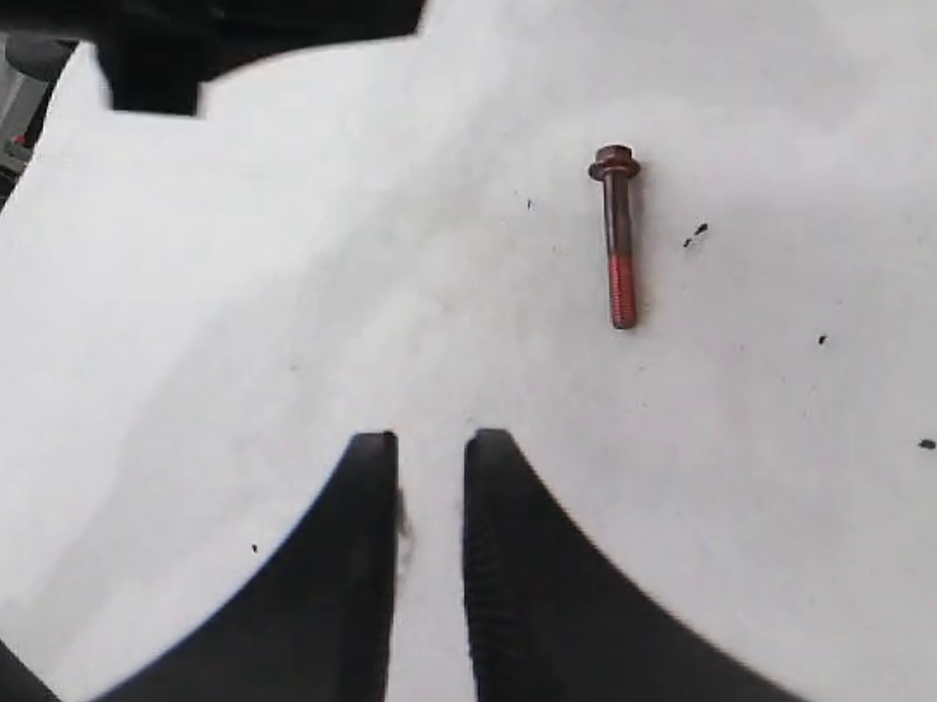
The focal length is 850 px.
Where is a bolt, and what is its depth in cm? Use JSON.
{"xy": [615, 166], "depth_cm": 34.0}
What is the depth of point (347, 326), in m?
0.416
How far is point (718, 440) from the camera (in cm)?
28.5
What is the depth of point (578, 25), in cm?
39.2
